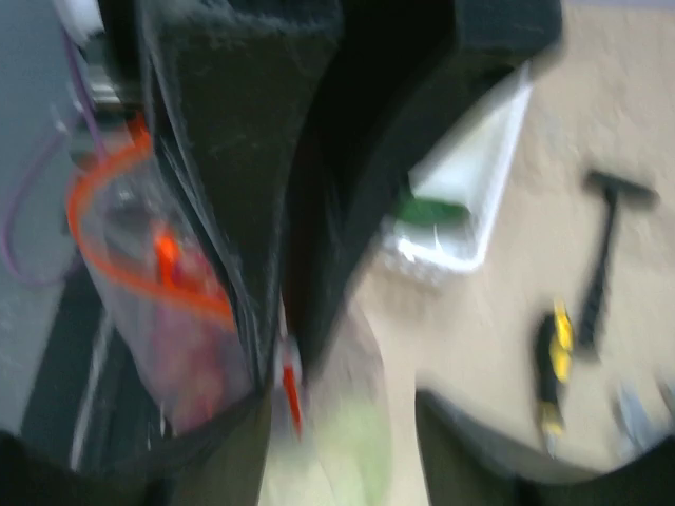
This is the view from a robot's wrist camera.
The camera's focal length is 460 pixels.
Input: Is the gap between the camera and point <314, 447> smaller than 20 centimeters? Format: JSON
Output: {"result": false}
Input: Which is nearest the camera out of point <514, 216> and point <291, 270>? Format: JSON
Output: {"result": "point <291, 270>"}
Input: What depth does the camera see point <350, 72> at (centimeters)? Format: JSON
Output: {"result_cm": 8.8}
